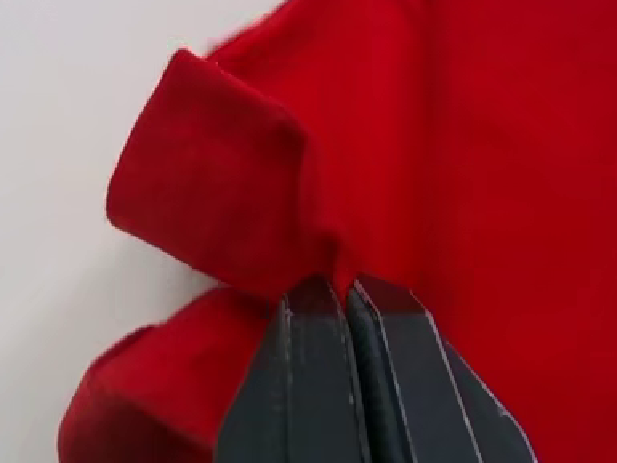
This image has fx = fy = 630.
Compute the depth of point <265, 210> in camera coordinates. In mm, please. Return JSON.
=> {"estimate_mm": 107}
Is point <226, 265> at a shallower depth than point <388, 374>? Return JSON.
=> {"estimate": false}
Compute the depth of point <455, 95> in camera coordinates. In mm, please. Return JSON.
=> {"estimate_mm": 132}
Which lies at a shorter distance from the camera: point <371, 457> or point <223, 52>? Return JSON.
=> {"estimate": "point <371, 457>"}
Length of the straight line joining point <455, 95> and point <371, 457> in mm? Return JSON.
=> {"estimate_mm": 88}
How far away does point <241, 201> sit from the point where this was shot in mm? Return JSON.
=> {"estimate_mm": 108}
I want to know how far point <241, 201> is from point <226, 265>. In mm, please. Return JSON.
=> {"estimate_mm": 12}
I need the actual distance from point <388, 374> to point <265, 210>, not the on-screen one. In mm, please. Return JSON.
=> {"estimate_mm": 47}
